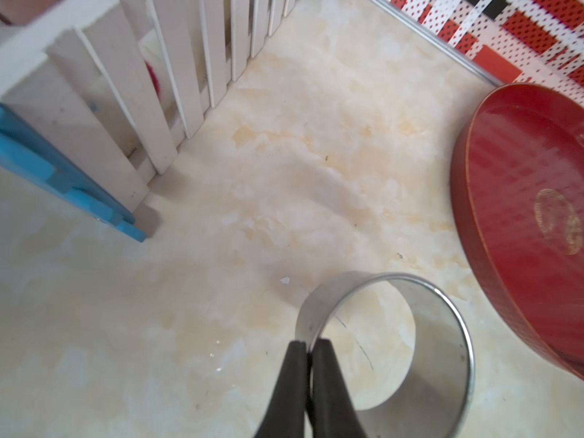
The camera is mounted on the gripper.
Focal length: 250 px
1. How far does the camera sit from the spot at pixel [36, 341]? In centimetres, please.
13.7 cm
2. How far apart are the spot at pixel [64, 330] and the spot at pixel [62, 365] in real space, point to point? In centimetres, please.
1.6 cm
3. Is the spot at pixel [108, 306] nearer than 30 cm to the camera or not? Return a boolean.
true
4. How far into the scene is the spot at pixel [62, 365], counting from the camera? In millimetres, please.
137 mm
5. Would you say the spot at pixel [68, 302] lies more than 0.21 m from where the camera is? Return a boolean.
false
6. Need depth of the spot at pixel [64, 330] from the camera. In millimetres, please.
141 mm
